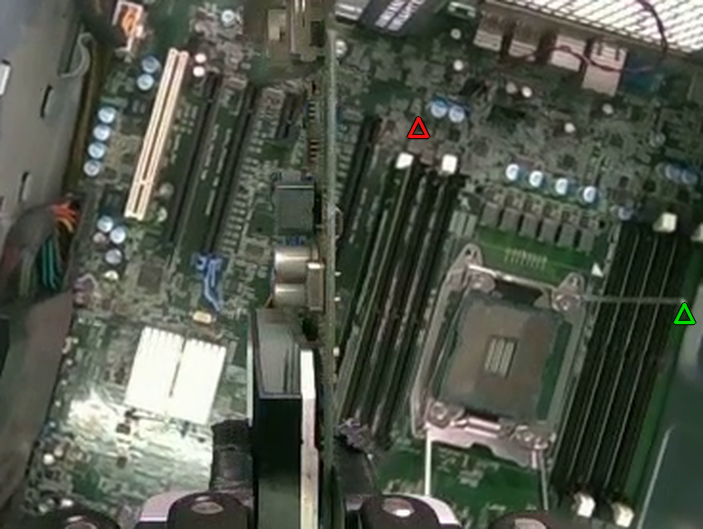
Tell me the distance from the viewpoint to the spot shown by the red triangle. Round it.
15 inches
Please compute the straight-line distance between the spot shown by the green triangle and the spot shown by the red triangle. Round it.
7 inches
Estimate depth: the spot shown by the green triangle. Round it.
16 inches
